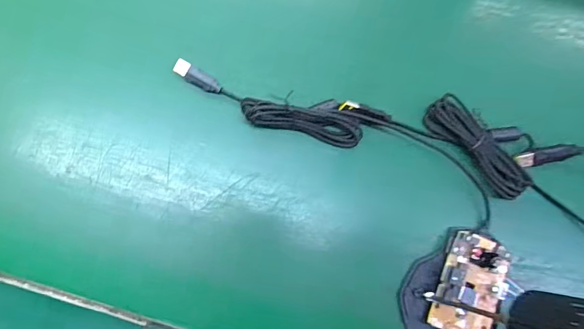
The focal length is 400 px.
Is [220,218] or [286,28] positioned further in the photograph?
[286,28]

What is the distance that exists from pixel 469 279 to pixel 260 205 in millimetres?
175

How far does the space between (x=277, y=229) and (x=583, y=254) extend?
271 millimetres

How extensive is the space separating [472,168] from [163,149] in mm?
264

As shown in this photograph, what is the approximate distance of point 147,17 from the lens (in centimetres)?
35.7

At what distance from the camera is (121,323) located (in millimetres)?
320

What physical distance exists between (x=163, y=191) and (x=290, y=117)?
0.126 m

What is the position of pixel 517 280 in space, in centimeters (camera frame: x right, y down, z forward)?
(17.6, 9.1, 36.8)

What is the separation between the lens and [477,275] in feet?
1.169

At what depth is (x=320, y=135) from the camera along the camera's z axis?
364 mm

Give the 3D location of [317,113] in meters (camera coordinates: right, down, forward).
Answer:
(0.019, -0.045, 0.348)

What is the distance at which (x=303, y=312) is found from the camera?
1.481 feet

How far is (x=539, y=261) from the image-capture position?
38.3 cm

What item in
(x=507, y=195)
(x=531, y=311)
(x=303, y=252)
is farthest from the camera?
(x=303, y=252)

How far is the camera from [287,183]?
1.153 ft

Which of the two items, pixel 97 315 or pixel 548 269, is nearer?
pixel 97 315

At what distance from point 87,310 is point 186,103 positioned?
0.193 meters

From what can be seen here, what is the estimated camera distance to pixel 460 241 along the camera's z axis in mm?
357

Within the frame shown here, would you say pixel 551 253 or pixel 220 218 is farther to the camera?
pixel 551 253

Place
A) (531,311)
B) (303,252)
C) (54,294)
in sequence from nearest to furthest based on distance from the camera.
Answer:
(531,311) → (54,294) → (303,252)

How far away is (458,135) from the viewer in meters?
0.358

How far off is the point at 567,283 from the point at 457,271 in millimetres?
99

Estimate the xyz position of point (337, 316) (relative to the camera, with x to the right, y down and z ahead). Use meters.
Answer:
(0.042, 0.154, 0.437)
